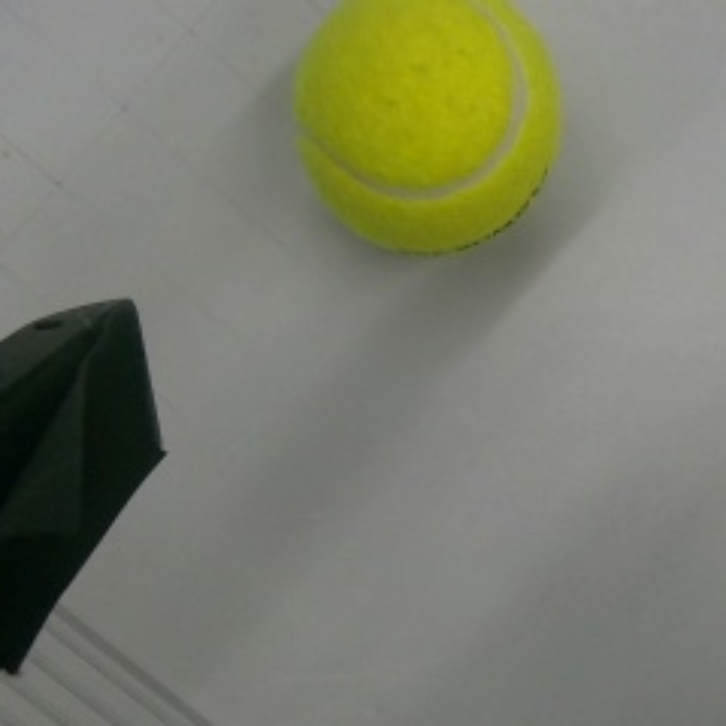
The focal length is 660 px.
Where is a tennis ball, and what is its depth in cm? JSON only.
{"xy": [425, 83], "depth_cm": 13.6}
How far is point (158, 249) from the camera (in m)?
0.197
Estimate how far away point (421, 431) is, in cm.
20.3
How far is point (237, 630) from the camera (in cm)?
20.3
